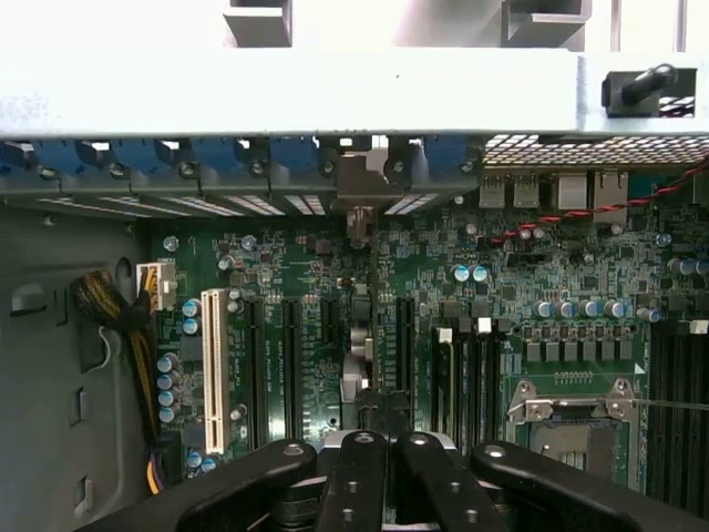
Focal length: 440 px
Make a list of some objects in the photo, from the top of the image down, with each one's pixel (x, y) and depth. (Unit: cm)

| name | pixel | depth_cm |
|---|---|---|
| blue silver capacitor | [678, 266] | 23.8 |
| blue silver capacitor | [461, 273] | 22.9 |
| blue silver capacitor | [480, 274] | 23.0 |
| white PCI slot | [213, 302] | 22.3 |
| black RAM slot | [329, 306] | 23.0 |
| black RAM slot | [291, 308] | 22.9 |
| blue silver capacitor | [192, 308] | 22.8 |
| blue silver capacitor | [648, 315] | 23.6 |
| blue silver capacitor | [191, 326] | 22.8 |
| green motherboard | [530, 338] | 23.9 |
| black RAM slot | [406, 339] | 23.2 |
| black RAM slot | [491, 346] | 23.2 |
| blue silver capacitor | [167, 362] | 22.9 |
| black RAM slot | [256, 369] | 23.4 |
| blue silver capacitor | [166, 398] | 22.9 |
| black RAM slot | [474, 411] | 23.7 |
| blue silver capacitor | [167, 415] | 23.0 |
| black expansion slot | [678, 438] | 24.4 |
| blue silver capacitor | [194, 460] | 23.2 |

